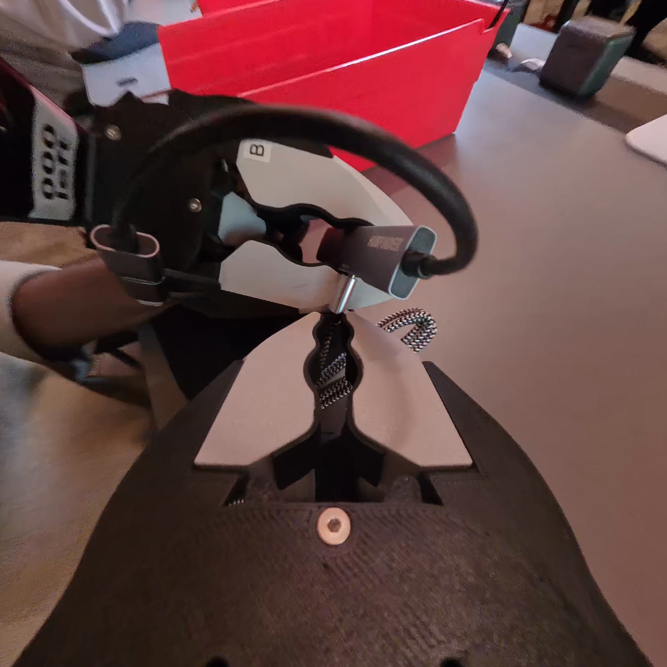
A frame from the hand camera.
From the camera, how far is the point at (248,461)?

around 64 millimeters

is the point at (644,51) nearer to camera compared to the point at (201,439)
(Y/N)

N

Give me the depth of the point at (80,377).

around 219 millimeters

